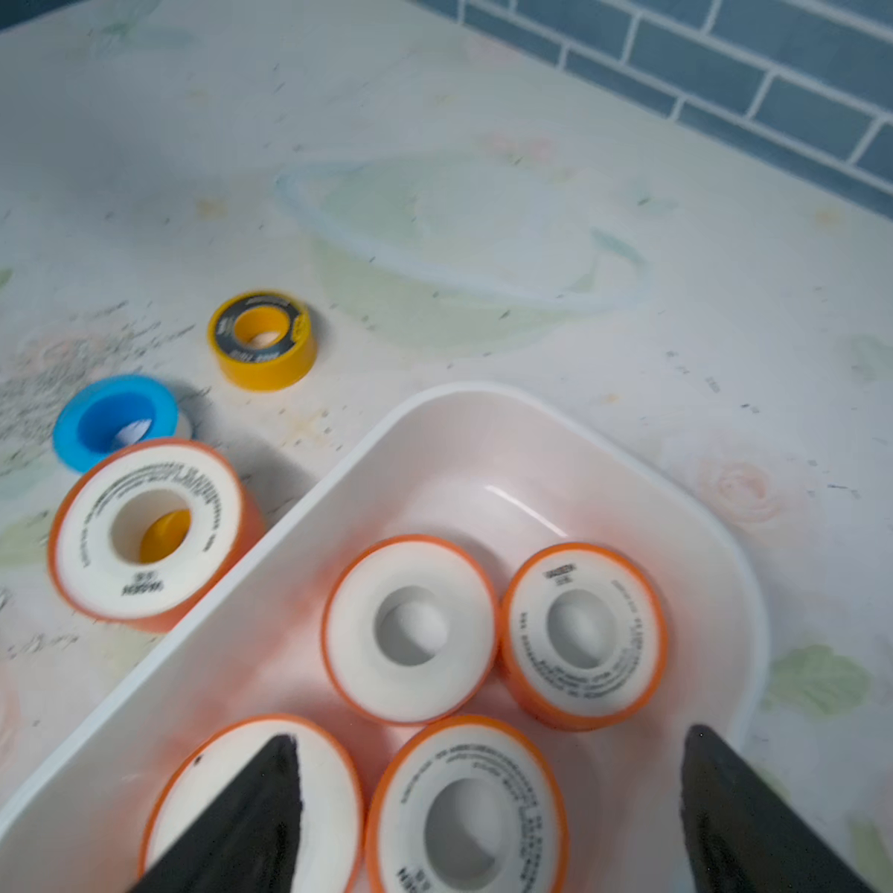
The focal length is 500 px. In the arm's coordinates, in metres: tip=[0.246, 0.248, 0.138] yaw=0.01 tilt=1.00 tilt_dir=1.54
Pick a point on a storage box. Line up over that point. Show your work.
Storage box: at (529, 434)
Spot straight below the gripper: (461, 764)
Gap right in the image ≈ 0.028 m
Gap up in the image ≈ 0.125 m
Image right, in the arm's axes = (cos(yaw), sin(yaw)) = (cos(0.01), sin(0.01)) = (1.000, 0.010)
Image up, in the arm's axes = (-sin(yaw), cos(yaw)) = (-0.010, 1.000)
Move = gap right * image right + gap up * image up = 0.028 * (1.000, 0.010) + 0.125 * (-0.010, 1.000) = (0.027, 0.125) m
Target = tip + move = (0.246, 0.248) + (0.027, 0.125) = (0.273, 0.373) m
Length of the move = sqrt(0.027^2 + 0.125^2) = 0.128 m
Already lined up (within 0.02 m)? 0.128 >= 0.02, so no
